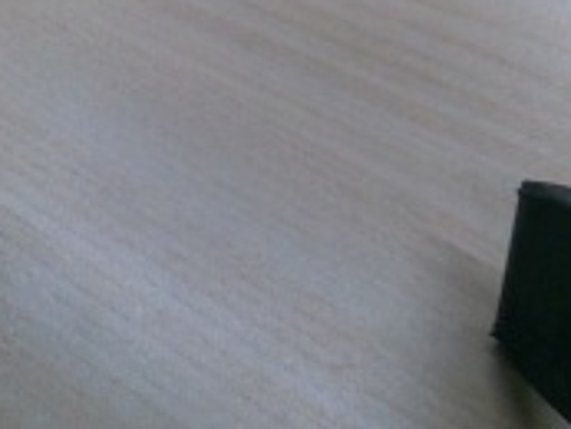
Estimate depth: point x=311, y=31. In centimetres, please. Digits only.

14.1

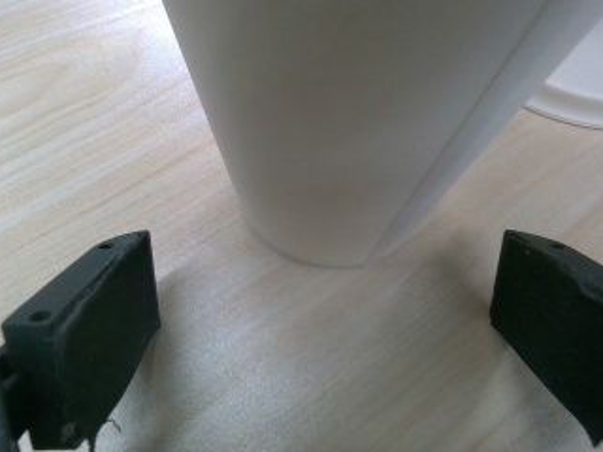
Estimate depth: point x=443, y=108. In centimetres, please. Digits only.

5.1

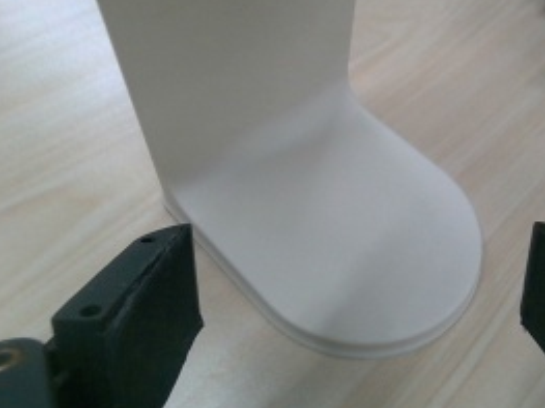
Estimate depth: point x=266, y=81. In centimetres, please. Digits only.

19.9

